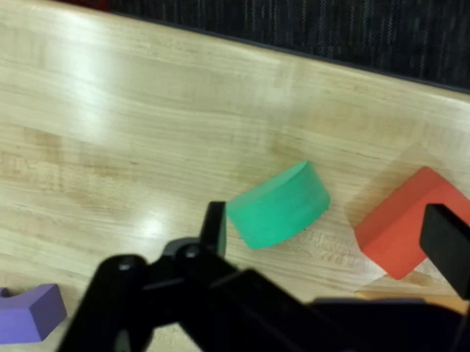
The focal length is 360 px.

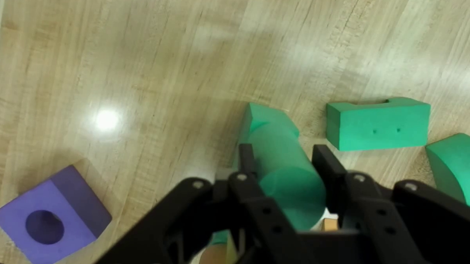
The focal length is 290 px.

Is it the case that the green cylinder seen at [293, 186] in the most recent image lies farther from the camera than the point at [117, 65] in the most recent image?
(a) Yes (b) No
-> b
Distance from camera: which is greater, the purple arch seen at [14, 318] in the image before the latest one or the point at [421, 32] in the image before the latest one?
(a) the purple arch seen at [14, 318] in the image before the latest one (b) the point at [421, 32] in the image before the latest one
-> b
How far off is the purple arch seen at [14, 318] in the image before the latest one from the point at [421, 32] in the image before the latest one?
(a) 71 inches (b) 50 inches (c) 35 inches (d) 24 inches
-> b
